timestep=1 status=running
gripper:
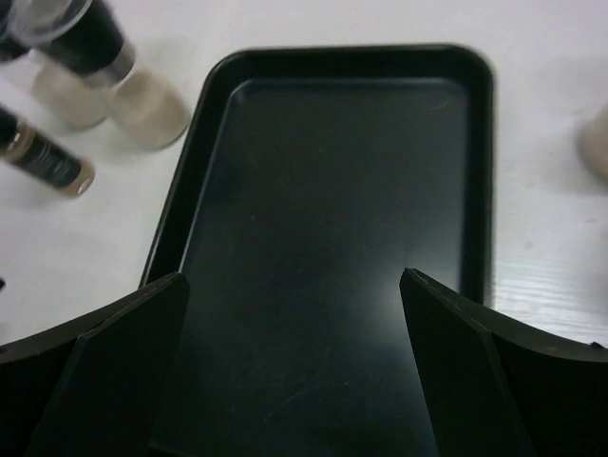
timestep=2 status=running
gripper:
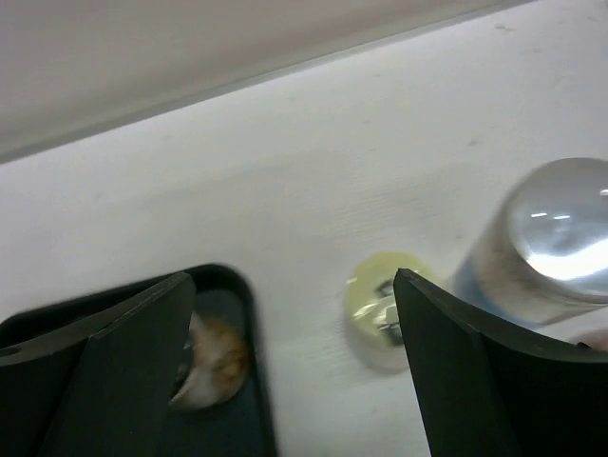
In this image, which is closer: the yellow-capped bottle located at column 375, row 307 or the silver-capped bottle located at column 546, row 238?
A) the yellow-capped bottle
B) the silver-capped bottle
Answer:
B) the silver-capped bottle
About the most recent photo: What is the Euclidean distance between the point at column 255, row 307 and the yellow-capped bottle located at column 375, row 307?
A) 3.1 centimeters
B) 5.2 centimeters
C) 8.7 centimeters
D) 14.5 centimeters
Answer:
D) 14.5 centimeters
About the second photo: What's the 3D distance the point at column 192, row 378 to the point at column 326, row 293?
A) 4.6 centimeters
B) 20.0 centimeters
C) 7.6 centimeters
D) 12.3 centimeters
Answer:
D) 12.3 centimeters
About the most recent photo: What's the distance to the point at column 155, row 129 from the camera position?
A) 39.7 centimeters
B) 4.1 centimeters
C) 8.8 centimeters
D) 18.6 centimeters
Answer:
A) 39.7 centimeters
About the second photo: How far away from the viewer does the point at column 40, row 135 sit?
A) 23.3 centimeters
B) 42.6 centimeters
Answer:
B) 42.6 centimeters
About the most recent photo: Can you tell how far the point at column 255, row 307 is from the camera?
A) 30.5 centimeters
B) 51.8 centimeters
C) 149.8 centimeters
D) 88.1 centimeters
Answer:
A) 30.5 centimeters
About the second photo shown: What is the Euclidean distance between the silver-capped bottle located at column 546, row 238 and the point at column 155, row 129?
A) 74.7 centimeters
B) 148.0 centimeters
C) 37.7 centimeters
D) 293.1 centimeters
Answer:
C) 37.7 centimeters
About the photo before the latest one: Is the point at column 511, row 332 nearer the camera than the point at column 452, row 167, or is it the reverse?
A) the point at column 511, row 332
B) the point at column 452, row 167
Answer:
A) the point at column 511, row 332
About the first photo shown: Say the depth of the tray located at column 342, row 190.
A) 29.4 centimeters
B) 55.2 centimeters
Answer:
A) 29.4 centimeters
